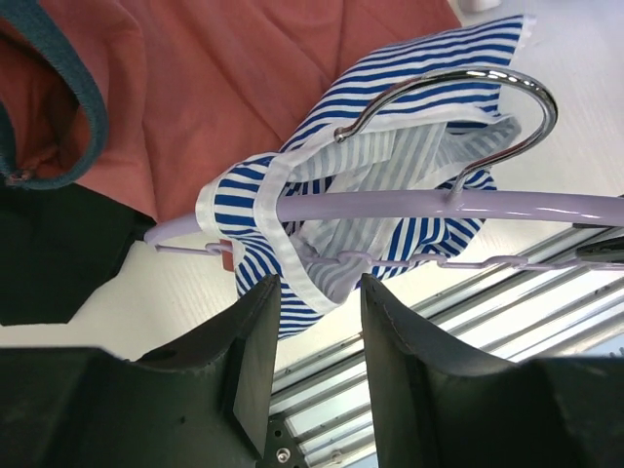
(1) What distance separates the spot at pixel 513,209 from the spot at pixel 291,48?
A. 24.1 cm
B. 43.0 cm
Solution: A.
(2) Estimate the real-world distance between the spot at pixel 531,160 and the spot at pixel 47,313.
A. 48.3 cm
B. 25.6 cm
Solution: A.
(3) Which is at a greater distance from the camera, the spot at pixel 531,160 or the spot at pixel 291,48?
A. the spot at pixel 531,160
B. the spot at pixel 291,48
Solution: A.
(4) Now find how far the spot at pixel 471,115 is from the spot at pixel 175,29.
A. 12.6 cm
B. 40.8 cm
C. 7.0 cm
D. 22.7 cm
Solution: D.
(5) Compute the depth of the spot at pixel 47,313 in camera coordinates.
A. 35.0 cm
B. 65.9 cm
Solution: A.
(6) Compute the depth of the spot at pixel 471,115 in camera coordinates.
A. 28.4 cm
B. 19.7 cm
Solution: A.
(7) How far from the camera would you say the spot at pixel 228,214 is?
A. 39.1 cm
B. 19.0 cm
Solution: B.
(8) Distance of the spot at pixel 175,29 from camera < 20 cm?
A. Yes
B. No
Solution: B.
